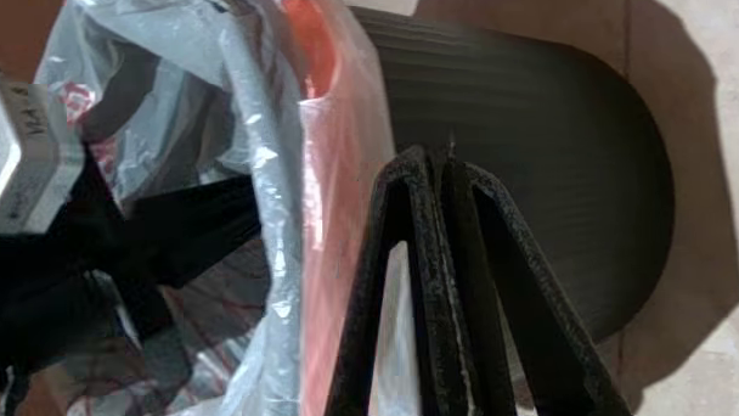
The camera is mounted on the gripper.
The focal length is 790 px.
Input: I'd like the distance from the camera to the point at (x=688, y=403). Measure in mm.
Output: 431 millimeters.
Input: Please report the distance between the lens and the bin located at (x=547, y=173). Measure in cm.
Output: 36 centimeters.
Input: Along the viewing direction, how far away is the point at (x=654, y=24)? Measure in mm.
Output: 427 millimeters.
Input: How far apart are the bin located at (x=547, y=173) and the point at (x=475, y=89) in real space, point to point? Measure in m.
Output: 0.05 meters.
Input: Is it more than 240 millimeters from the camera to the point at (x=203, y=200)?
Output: Yep.
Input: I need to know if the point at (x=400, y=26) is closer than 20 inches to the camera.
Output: Yep.
